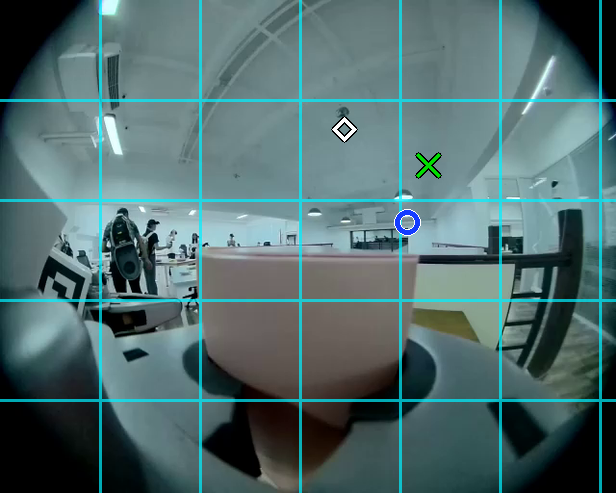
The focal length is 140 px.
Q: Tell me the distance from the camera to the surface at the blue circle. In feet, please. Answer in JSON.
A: {"value_ft": 18.1}
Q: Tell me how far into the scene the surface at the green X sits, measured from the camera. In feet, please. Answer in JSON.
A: {"value_ft": 10.8}
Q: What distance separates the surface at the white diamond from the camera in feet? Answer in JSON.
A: {"value_ft": 8.6}
